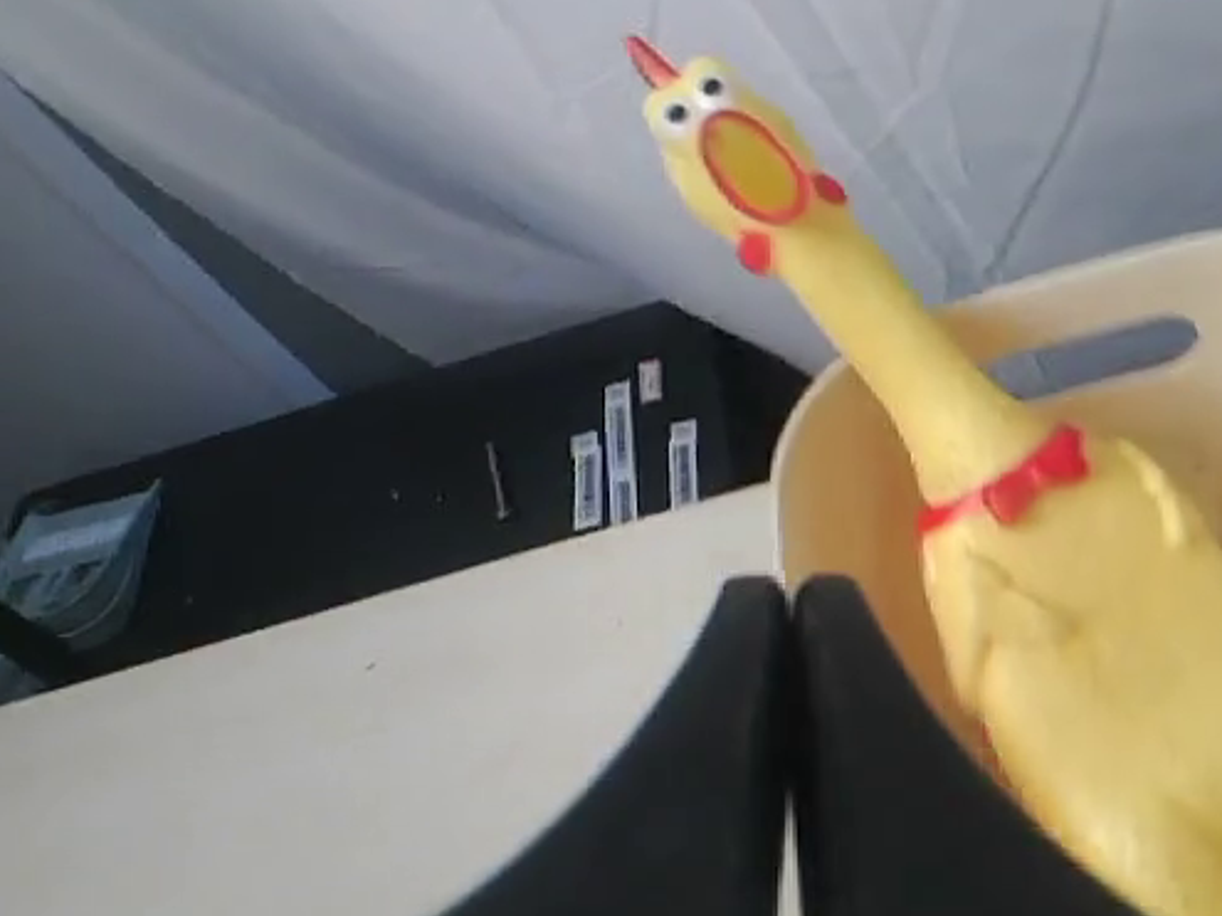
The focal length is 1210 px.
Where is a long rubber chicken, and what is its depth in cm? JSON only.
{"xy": [1171, 732], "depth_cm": 29.4}
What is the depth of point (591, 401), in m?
0.82
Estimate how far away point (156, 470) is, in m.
0.89
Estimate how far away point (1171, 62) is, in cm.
52.2
